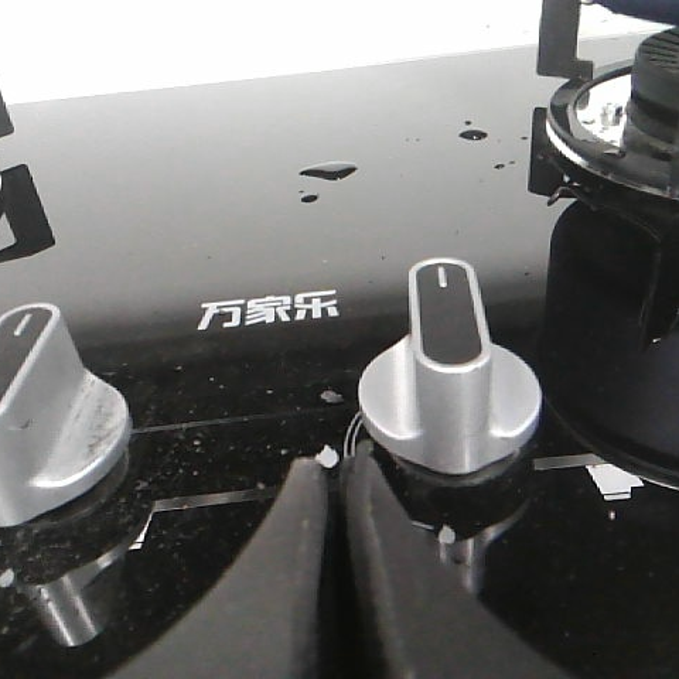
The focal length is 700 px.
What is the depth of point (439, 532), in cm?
15.2
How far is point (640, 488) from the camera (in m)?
0.16
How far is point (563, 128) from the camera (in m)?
0.31
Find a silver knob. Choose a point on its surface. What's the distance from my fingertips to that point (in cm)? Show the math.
Where the fingertips would meet: at (330, 509), depth ~ 11.6 cm
Silver knob: at (449, 379), depth ~ 13.7 cm
Forward = object depth - fingertip depth = 13.7 - 11.6 = 2.1 cm
Right of the fingertips ~ 2.3 cm
Down from the fingertips ~ -2.0 cm
Total distance = sqrt(forward**2 + right**2 + down**2) = sqrt(2.1**2 + 2.3**2 + (-2.0)**2) = 3.7 cm
